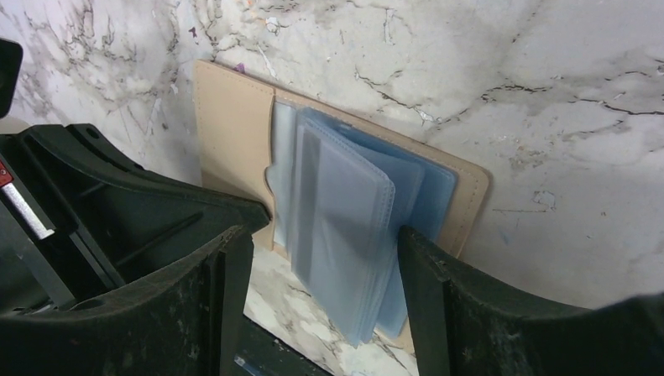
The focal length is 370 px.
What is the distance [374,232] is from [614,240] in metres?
0.079

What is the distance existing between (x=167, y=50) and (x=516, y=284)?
0.223m

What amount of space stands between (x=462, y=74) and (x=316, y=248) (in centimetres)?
10.5

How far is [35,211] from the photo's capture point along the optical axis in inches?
6.59

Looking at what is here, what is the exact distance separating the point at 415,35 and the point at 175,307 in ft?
0.361

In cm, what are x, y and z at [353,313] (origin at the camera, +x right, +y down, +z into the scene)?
(1.0, 5.9, 17.2)

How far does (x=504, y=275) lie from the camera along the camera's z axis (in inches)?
5.40

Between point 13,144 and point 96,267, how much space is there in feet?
0.224

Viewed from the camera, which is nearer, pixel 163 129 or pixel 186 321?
pixel 186 321

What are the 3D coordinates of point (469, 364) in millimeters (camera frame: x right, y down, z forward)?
(26, 34, 68)

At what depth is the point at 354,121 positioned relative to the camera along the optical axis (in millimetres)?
153

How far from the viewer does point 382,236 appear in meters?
0.146

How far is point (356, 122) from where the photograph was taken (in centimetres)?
15.3

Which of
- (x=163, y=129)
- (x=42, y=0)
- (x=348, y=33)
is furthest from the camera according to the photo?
(x=42, y=0)

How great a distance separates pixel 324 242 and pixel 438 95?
0.087m

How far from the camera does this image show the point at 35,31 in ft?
1.126

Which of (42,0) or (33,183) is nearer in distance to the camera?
(33,183)

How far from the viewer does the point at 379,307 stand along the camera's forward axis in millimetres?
170

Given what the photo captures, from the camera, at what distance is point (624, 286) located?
0.112m

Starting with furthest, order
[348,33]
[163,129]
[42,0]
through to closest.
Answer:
1. [42,0]
2. [163,129]
3. [348,33]

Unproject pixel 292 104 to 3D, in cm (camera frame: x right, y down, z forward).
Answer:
(-1.8, -3.9, 17.0)

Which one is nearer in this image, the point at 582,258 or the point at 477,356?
the point at 477,356

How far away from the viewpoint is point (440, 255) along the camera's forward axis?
0.105m
